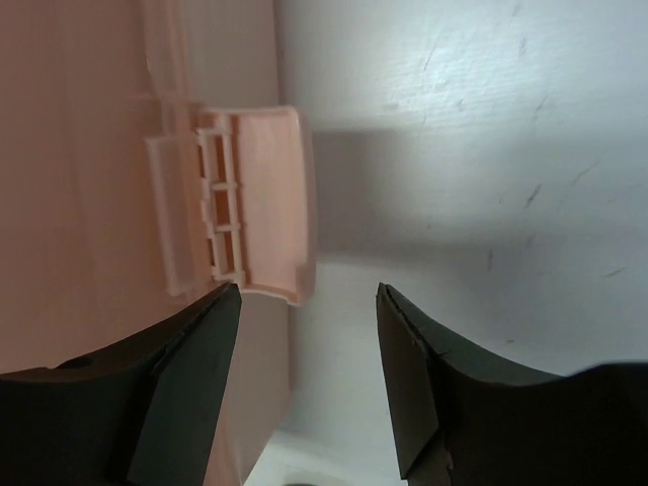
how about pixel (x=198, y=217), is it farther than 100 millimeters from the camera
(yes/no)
Yes
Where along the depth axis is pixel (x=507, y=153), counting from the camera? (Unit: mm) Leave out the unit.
222
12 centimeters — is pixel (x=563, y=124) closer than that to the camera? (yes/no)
No
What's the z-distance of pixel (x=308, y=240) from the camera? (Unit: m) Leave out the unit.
0.184
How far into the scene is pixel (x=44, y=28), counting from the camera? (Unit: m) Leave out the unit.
0.128
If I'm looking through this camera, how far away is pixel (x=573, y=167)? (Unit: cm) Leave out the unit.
21.1
